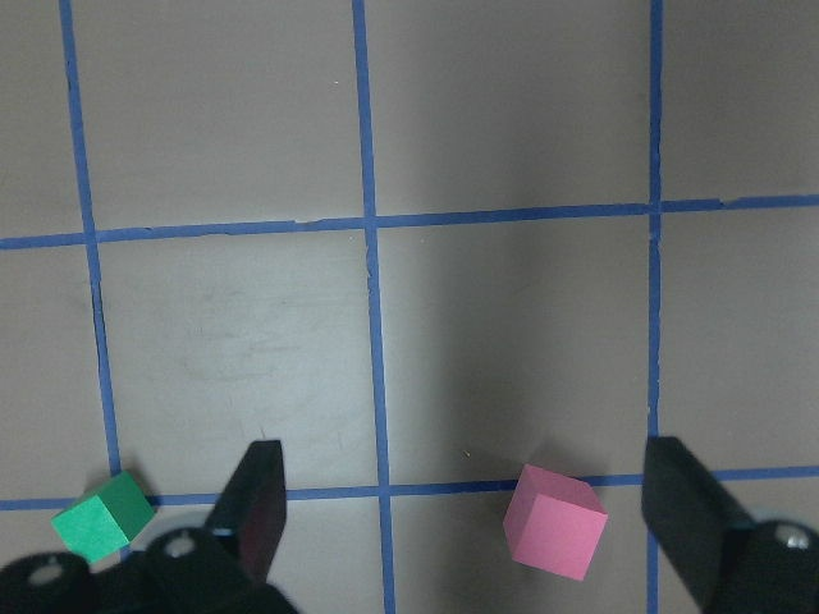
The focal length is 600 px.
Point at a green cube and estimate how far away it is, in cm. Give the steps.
Location: (100, 523)
Endpoints: (87, 493), (122, 546)
Apparent size = √((122 − 87)² + (546 − 493)²) = 64 px
True size ≈ 5.3 cm
Distance from the camera = focal length × true size ÷ apparent size = 600 × 5.3 ÷ 64 = 49.7 cm
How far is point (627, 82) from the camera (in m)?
0.487
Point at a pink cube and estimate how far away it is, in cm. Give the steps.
Location: (556, 518)
Endpoints: (509, 508), (599, 538)
Apparent size = √((599 − 509)² + (538 − 508)²) = 95 px
True size ≈ 7.6 cm
Distance from the camera = focal length × true size ÷ apparent size = 600 × 7.6 ÷ 95 = 48.0 cm
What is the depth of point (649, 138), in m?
0.492
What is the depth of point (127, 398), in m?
0.522
